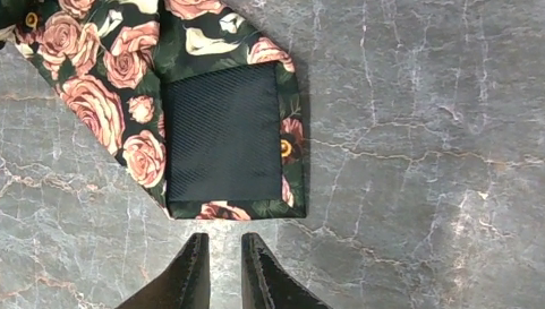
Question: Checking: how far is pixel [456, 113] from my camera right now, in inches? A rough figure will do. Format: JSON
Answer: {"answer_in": 7}

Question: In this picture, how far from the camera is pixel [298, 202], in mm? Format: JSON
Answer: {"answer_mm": 180}

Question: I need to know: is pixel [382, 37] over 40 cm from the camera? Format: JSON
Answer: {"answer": false}

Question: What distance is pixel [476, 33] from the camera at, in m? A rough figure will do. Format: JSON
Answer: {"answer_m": 0.17}

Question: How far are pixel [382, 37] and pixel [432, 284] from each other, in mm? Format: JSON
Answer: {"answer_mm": 87}

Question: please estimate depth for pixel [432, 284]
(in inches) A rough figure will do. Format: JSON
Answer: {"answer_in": 7}

